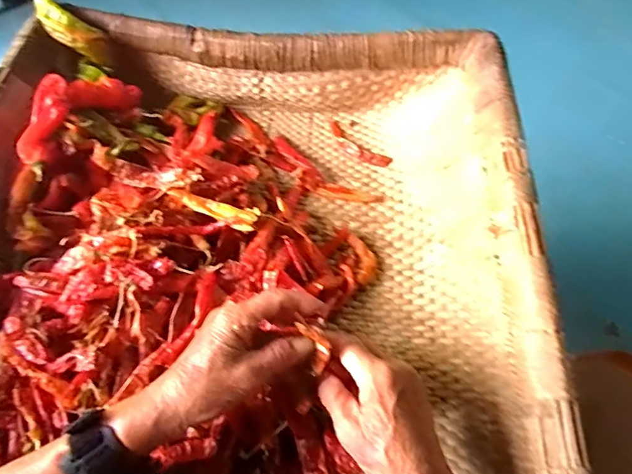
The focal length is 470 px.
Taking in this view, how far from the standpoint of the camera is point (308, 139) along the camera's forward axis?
63.1 centimetres

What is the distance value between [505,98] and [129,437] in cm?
46.3

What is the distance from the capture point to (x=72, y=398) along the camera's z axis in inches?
15.08

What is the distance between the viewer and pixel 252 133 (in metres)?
0.612

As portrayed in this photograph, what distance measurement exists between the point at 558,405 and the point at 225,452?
26.6 cm

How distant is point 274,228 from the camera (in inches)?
19.04

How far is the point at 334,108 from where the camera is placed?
0.636 metres

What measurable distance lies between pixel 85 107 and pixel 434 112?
16.36 inches

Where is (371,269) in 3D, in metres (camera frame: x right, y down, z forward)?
(0.059, 0.034, 0.520)

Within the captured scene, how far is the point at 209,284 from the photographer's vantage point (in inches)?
17.02

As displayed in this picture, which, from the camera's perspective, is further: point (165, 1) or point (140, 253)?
point (165, 1)

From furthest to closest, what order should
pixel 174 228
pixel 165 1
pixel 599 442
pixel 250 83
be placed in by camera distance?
pixel 165 1 → pixel 599 442 → pixel 250 83 → pixel 174 228

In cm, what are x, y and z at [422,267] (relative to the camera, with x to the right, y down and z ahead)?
(11.2, 3.2, 51.7)

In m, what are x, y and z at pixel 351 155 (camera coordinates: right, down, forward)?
(0.045, -0.107, 0.615)

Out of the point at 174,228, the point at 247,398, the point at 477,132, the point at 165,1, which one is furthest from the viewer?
the point at 165,1

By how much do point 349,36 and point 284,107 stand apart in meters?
0.132

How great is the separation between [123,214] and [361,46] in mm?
337

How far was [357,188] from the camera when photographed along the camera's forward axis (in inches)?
23.16

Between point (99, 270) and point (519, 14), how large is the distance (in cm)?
245.4

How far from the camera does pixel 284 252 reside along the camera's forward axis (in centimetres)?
48.2

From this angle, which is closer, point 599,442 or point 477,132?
point 477,132

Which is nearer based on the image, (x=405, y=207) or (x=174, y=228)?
(x=174, y=228)

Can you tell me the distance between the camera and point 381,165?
1.961 ft
